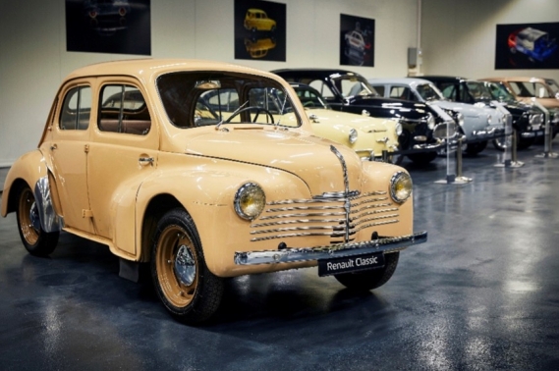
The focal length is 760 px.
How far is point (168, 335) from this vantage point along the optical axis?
4.60 meters

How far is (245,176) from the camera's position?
471 cm

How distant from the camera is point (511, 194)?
35.3ft

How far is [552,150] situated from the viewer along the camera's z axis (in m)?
18.0

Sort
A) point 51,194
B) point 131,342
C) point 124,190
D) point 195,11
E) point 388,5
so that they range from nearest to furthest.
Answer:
point 131,342
point 124,190
point 51,194
point 195,11
point 388,5

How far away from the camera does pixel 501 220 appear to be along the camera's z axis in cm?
870

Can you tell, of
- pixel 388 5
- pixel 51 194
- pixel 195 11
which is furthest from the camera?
pixel 388 5

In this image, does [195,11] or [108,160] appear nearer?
[108,160]

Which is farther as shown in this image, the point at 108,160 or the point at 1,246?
the point at 1,246

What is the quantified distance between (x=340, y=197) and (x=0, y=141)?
10810 mm

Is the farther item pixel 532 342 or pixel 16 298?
pixel 16 298

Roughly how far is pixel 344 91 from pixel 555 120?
7.60 metres

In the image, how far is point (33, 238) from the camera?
271 inches

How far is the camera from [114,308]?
514 cm

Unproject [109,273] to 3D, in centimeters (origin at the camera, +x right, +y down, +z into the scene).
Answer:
(-138, 72, 615)

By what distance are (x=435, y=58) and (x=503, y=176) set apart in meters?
16.3

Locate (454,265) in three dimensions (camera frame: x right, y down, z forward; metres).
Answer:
(1.49, 0.68, 6.49)

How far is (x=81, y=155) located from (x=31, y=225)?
1.27 m

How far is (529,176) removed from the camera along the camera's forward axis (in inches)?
514

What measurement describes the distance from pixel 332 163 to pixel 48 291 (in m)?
2.35

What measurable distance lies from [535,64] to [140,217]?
24053 millimetres

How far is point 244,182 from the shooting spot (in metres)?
4.56

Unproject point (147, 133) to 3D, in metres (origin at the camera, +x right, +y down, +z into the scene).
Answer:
(-0.95, -0.37, 5.46)
